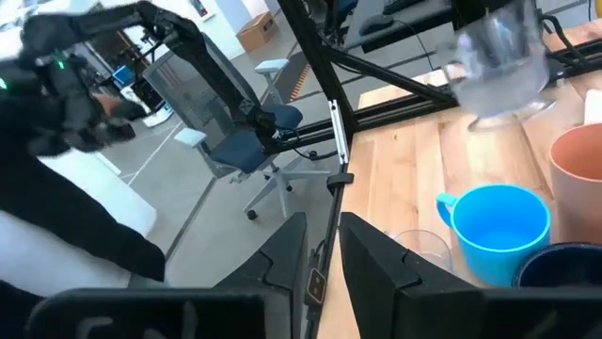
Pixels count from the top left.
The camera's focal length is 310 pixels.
Question: In terms of distance to the camera, which is greater: the surface at (x=423, y=130) or the surface at (x=499, y=141)?
Answer: The surface at (x=423, y=130).

Question: Now find how far the surface at (x=342, y=108) is from the surface at (x=104, y=195).
Answer: Approximately 2.55 meters.

Question: How far is the surface at (x=342, y=108) from where the picture was taken?
Answer: Approximately 0.73 meters.

Question: How much distance separates the camera from the surface at (x=276, y=170)?
Answer: Approximately 2.10 meters.

Question: Of the two, the surface at (x=104, y=195) and the surface at (x=237, y=233), which one is farther back?
Answer: The surface at (x=104, y=195).

Question: Give an estimate of the distance between the surface at (x=276, y=170) and the surface at (x=307, y=115).
Answer: Approximately 0.89 meters.

Question: What's the depth of the surface at (x=307, y=115) in this frame?
Answer: Approximately 2.79 meters.

